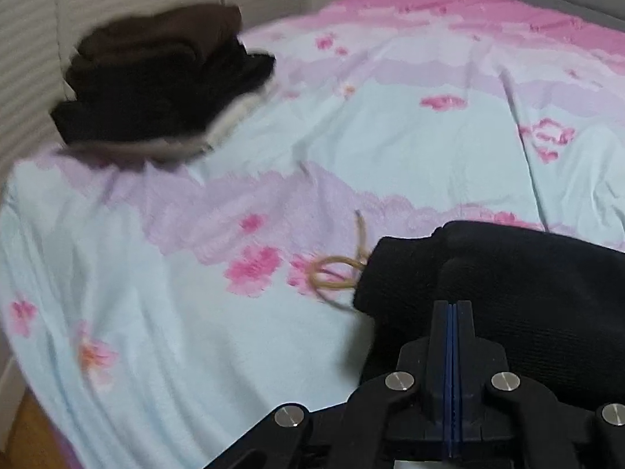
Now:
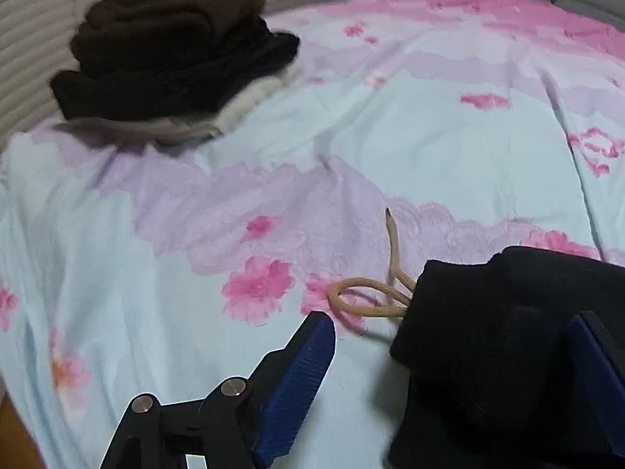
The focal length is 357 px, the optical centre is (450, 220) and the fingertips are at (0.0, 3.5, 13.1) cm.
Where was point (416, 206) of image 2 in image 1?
[381, 198]
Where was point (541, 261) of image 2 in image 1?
[480, 230]
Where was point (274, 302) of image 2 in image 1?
[267, 279]
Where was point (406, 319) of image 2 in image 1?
[365, 279]
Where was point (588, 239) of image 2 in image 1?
[535, 217]
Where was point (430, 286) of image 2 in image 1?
[382, 255]
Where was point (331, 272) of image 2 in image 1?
[311, 254]
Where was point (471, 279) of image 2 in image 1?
[417, 248]
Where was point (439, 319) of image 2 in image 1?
[391, 280]
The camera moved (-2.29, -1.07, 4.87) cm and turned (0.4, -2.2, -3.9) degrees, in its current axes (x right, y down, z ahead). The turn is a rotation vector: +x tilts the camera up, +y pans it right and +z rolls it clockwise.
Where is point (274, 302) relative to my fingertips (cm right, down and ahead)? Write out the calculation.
Match in image 1: (267, 279)
Lens distortion: too large to triangulate
Depth ≈ 16.9 cm
Right of the camera ≈ -9.3 cm
Down from the camera ≈ 4.3 cm
From the fingertips = (right, down, depth) - fingertips = (-9.3, 4.3, 16.9) - (0.0, 3.5, 13.1) = (-9.3, 0.8, 3.8) cm
Between the fingers? no
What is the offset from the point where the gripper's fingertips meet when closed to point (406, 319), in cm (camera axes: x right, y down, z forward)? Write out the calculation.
Match in image 1: (365, 279)
Lens distortion: small
With the camera's turn undone = (365, 279) rotated by (-0.4, 2.2, 3.9) degrees = (375, 276)
Parallax in y = 276 - 319 = -43 px
Pixels from centre = 276 - 220 = 56 px
Depth = (focal length × move down - pixels from centre × move ahead) / parallax = (357 × (-1.07) - 56 × 4.87) / (-43) = (-381.99 - 272.72) / (-43) = -654.71 / (-43) = 15.2 cm
Right of the camera = (x - centre x) × depth / focal length = (406 - 450) × 15.2 / 357 = -1.9 cm
Down from the camera = (y - centre y) × depth / focal length = (319 - 220) × 15.2 / 357 = 4.2 cm
From the fingertips = (right, down, depth) - fingertips = (-1.9, 4.2, 15.2) - (0.0, 3.5, 13.1) = (-1.9, 0.7, 2.1) cm
Between the fingers? no
